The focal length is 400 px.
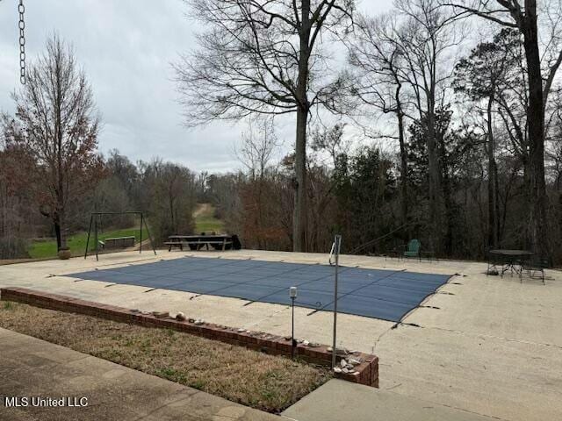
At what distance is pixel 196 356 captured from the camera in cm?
369

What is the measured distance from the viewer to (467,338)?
4770mm

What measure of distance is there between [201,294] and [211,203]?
104ft

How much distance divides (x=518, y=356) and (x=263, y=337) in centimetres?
268

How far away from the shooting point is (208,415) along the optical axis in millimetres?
2586

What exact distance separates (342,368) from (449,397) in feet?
2.88

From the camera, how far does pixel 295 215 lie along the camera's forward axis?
57.5 feet

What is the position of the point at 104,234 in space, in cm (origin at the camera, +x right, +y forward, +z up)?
(-1646, 3766, -226)

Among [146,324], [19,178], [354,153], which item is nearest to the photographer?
[146,324]

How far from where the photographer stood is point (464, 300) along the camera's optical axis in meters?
6.71

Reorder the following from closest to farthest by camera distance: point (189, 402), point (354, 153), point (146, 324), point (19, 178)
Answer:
point (189, 402)
point (146, 324)
point (19, 178)
point (354, 153)

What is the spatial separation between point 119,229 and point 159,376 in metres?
42.3

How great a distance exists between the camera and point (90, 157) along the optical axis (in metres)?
16.1

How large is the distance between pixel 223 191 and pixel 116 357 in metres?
30.7

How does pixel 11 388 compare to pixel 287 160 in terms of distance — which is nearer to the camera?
pixel 11 388

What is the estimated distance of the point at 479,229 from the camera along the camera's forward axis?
2230 centimetres

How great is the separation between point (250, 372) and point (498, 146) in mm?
22214

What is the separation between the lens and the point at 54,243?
3231cm

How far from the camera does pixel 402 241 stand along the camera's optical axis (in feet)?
71.3

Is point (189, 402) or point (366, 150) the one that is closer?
point (189, 402)

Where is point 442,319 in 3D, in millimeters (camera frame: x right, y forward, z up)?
(2224, 5559, -1509)

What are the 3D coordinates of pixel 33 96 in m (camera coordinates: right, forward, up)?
(-9.40, 15.32, 4.36)

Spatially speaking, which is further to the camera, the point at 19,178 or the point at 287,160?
the point at 287,160
